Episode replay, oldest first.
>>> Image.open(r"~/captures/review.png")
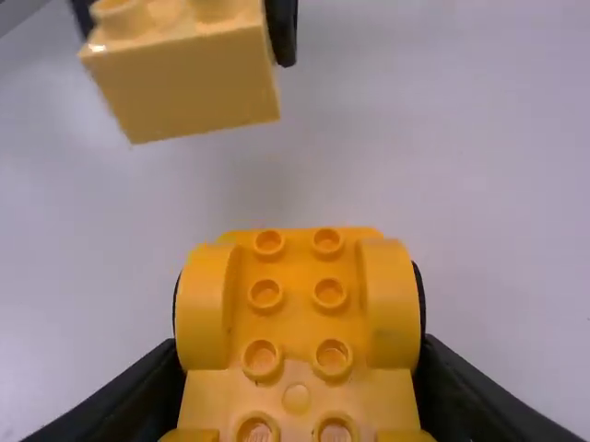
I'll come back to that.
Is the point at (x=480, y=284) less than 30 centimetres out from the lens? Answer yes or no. Yes
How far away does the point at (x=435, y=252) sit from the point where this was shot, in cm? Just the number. 12.3
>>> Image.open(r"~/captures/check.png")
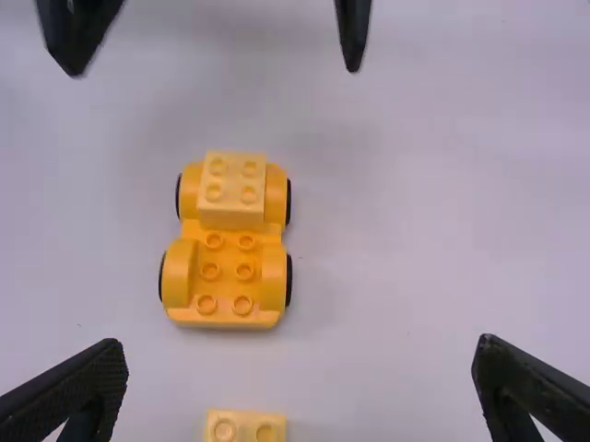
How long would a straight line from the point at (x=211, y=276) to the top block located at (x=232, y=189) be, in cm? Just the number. 4.2
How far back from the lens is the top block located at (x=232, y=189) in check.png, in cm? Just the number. 17.3
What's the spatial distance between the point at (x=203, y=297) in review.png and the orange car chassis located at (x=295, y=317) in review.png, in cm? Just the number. 2.2
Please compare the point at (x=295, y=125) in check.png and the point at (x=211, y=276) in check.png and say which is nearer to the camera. point at (x=211, y=276) in check.png
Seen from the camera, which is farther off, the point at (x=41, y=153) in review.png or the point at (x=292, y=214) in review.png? point at (x=41, y=153) in review.png
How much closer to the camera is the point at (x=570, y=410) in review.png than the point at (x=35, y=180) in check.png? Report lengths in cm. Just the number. 12.3
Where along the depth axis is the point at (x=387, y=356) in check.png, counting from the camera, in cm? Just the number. 17.9
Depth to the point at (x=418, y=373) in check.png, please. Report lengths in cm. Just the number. 17.6
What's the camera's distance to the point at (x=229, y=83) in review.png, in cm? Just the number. 6.4
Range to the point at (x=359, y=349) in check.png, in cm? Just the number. 18.0
